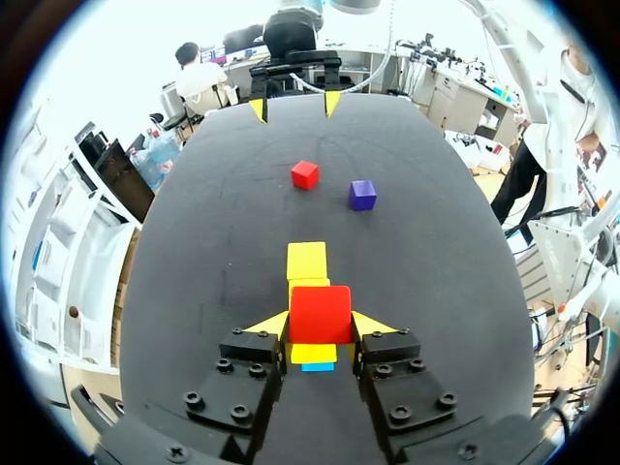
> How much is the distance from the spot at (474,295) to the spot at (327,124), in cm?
They're about 44.6 centimetres apart.
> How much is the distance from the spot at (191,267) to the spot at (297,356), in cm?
They're about 21.9 centimetres apart.
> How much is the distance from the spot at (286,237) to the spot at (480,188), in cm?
They're about 39.5 centimetres apart.
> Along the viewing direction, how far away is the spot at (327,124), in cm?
42.2 centimetres from the camera.
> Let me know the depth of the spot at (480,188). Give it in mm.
320 millimetres or so.
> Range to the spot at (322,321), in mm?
Estimated at 95 millimetres.
